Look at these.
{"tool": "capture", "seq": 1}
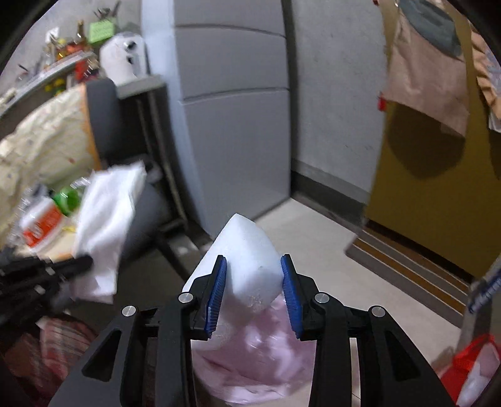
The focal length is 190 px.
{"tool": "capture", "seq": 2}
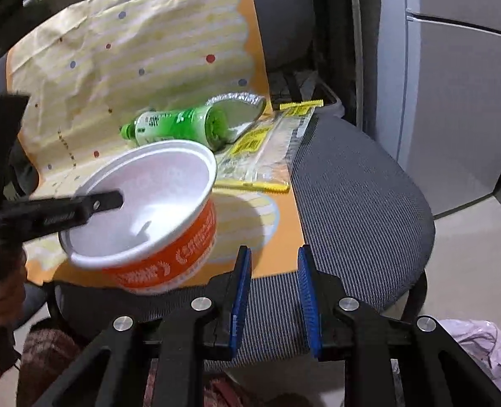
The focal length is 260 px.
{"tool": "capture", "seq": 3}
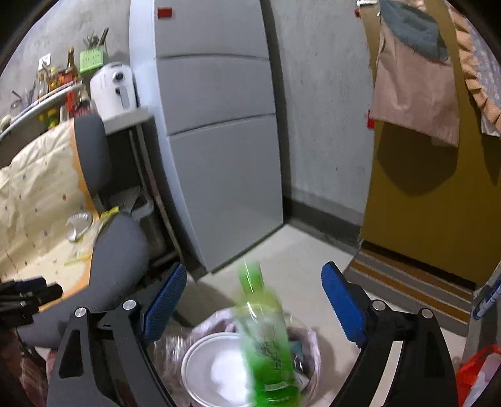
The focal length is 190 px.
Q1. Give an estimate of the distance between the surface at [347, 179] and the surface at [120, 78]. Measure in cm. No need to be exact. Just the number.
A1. 111

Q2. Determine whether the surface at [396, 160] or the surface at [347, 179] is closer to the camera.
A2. surface at [396, 160]

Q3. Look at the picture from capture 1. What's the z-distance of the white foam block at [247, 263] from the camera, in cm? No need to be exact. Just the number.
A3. 10

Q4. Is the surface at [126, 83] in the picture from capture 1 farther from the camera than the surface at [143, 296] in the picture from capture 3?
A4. yes

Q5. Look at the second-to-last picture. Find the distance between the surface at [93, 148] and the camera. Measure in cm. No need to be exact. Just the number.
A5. 47

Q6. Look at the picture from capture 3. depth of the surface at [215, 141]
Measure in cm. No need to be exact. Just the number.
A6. 63

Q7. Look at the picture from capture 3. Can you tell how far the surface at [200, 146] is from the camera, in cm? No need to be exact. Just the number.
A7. 60

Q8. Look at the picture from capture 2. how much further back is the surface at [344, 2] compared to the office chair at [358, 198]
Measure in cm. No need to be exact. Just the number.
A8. 20

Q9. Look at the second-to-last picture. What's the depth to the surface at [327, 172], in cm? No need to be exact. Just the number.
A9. 27

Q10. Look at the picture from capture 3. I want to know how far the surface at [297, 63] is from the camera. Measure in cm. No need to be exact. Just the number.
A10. 66

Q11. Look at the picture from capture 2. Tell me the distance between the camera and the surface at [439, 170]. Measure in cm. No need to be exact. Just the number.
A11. 55

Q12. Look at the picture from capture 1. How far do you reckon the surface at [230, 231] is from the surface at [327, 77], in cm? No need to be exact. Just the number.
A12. 85

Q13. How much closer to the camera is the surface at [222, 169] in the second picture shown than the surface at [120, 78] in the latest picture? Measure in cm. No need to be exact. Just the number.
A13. 20

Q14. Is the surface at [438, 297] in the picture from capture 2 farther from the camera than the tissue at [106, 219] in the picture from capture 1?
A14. yes

